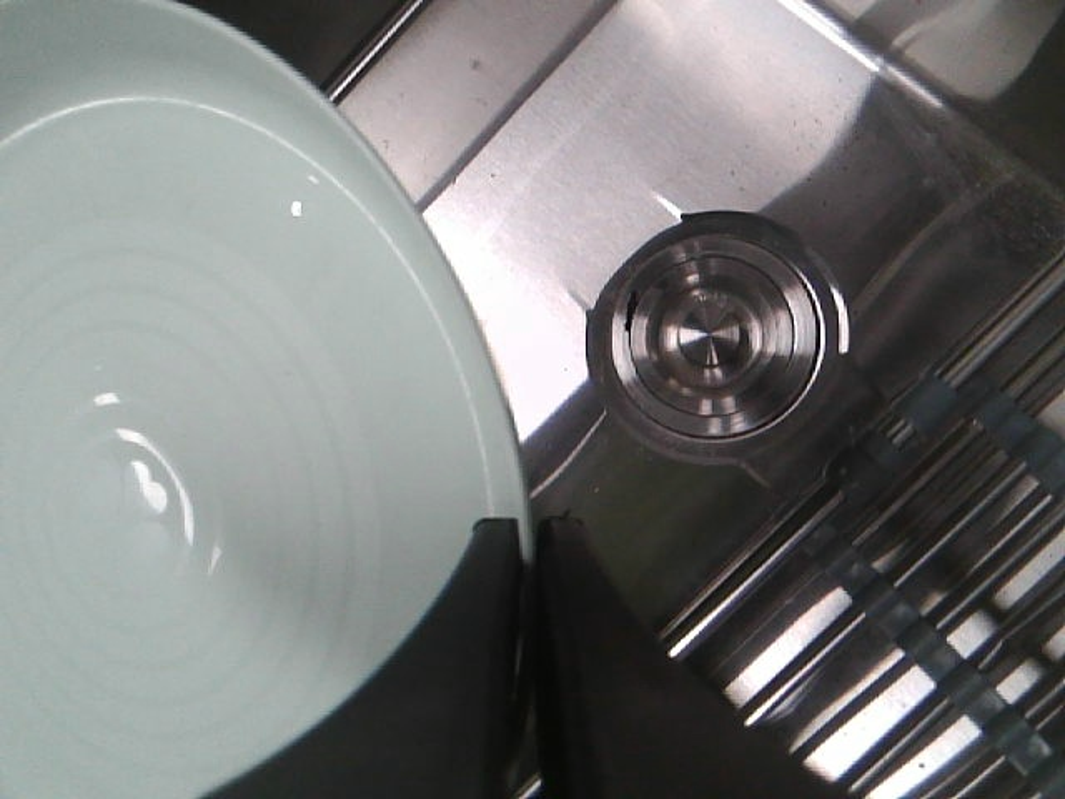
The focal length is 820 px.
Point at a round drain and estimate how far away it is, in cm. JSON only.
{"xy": [711, 332], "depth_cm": 44.7}
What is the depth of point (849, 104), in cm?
43.7
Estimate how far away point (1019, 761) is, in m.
0.33
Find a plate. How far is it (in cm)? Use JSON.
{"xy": [257, 433], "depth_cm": 16.4}
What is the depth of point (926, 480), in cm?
37.1
